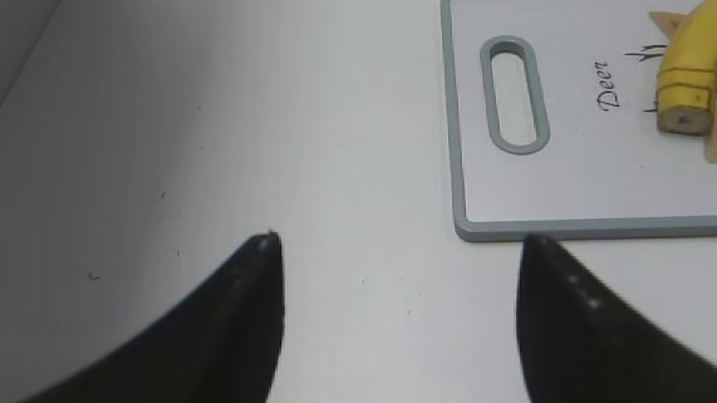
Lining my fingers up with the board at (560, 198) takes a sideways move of 103 millimetres to the right.
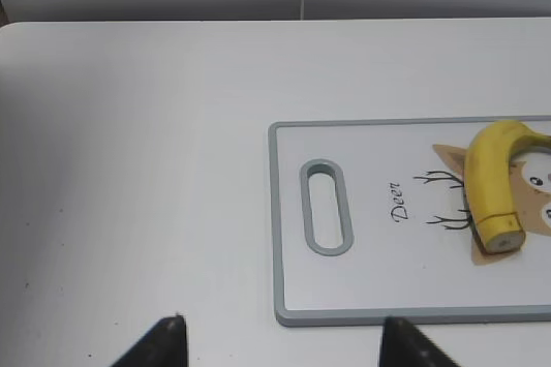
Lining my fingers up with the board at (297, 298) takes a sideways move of 14 millimetres to the right.
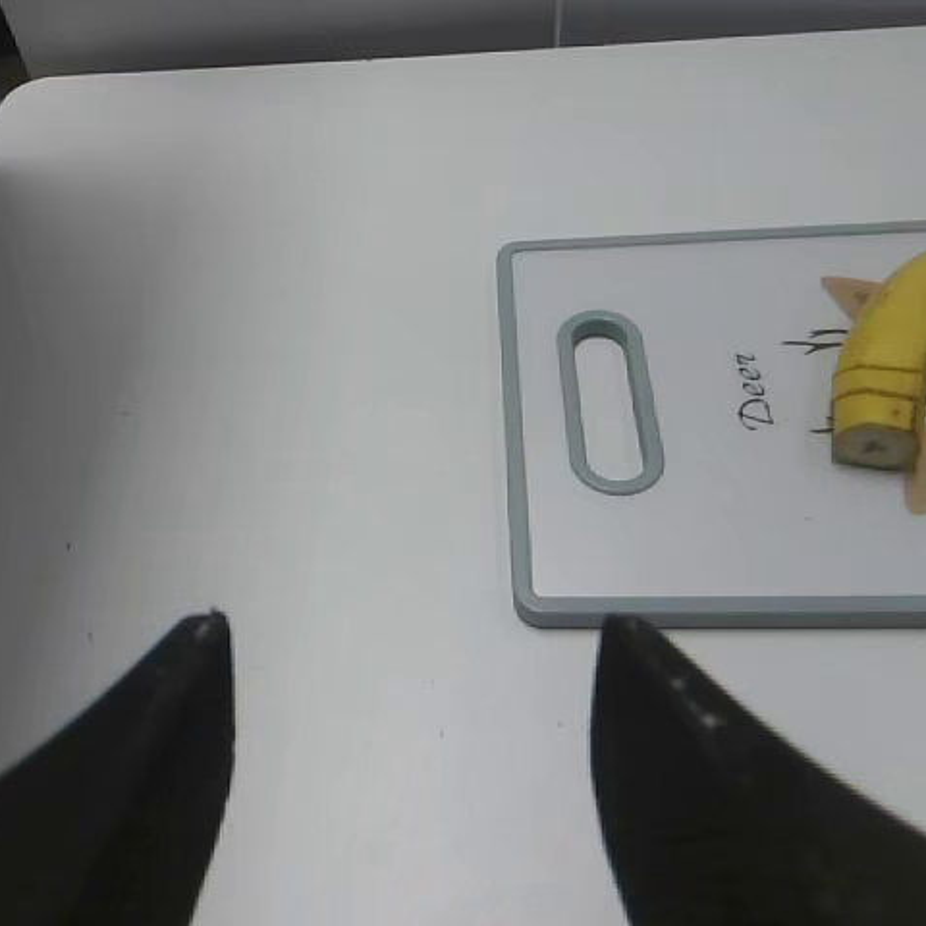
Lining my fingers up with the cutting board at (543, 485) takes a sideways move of 61 millimetres to the right.
